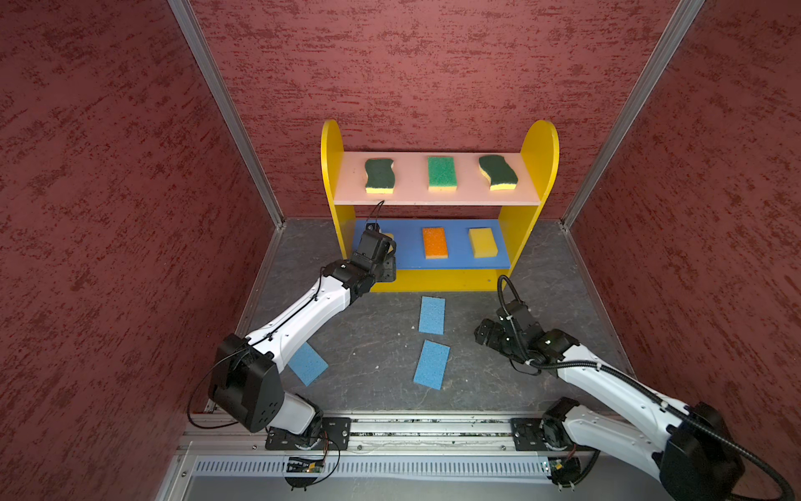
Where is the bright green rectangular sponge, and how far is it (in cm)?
(442, 177), 73.2 cm
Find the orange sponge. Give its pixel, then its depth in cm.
(435, 240), 95.9 cm
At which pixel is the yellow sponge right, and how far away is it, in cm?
(484, 244), 94.1 cm
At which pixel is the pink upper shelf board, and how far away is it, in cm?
(411, 170), 77.7 cm
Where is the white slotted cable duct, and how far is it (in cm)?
(202, 466), 72.5 cm
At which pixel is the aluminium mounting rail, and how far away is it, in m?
(199, 434), 0.778 m
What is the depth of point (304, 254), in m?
1.135
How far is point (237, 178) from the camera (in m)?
0.990
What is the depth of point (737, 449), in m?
0.380
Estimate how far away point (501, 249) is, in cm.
95.1
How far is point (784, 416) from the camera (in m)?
0.545
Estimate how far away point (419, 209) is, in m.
1.239
